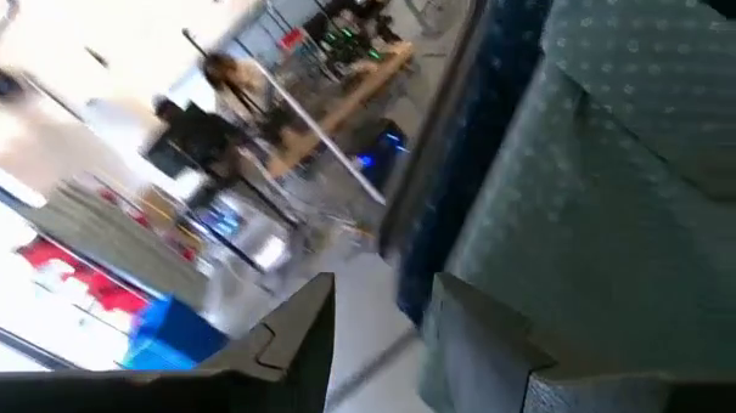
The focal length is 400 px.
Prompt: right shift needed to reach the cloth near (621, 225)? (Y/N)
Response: Y

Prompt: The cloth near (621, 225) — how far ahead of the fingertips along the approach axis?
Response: 0.049 m.

